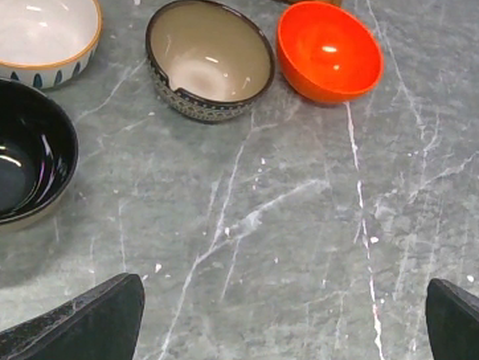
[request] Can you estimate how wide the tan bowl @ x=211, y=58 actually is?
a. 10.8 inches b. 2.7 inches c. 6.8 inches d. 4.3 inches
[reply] d.
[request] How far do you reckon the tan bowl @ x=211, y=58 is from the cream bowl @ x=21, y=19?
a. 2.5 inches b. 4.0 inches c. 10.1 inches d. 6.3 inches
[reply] d.
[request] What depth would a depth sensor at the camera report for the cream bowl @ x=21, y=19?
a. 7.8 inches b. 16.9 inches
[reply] b.
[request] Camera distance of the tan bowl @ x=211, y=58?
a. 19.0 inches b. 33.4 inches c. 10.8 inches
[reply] a.
